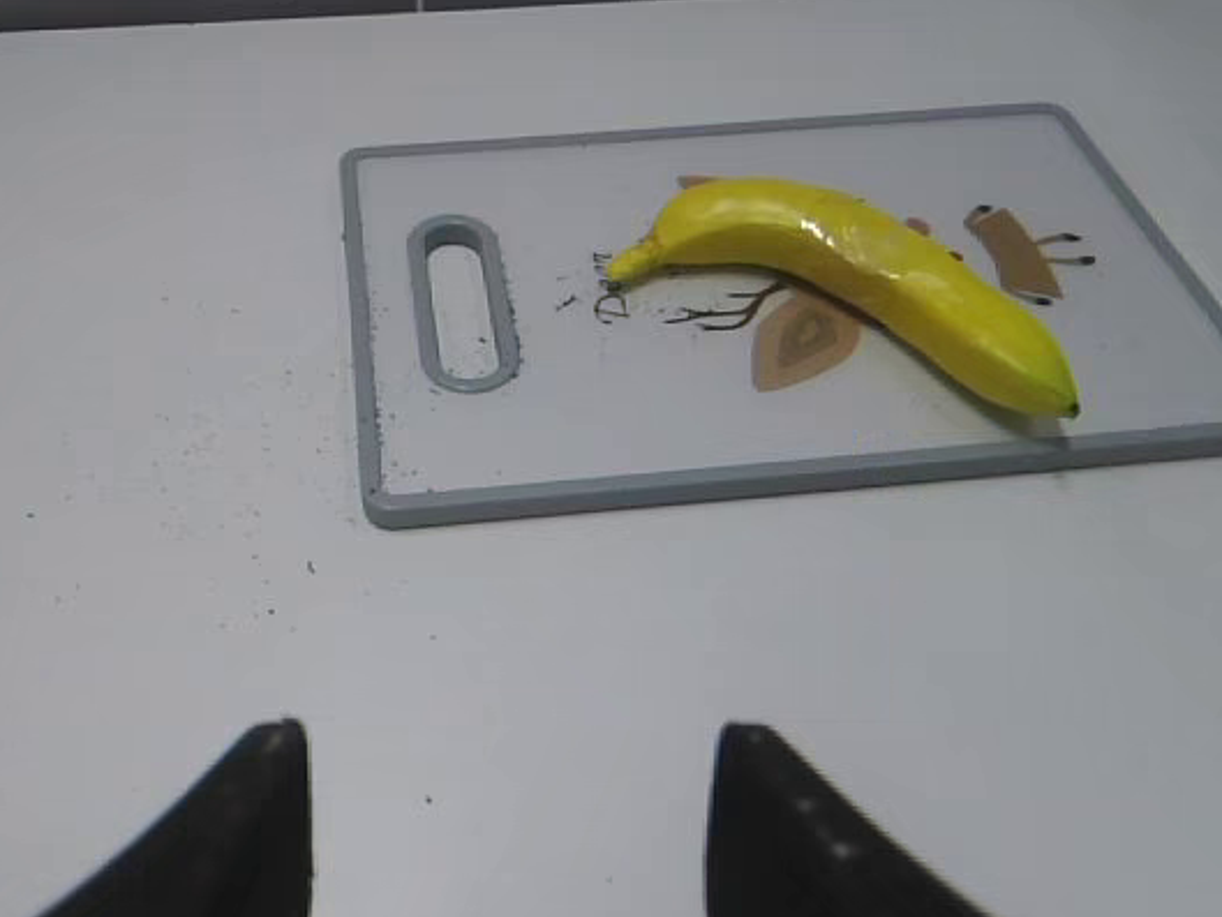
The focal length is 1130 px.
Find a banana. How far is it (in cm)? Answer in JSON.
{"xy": [814, 234], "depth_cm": 46.6}
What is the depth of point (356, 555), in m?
0.410
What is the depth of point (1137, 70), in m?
0.586
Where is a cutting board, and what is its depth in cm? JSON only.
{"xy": [516, 396], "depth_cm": 45.2}
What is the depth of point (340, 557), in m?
0.409
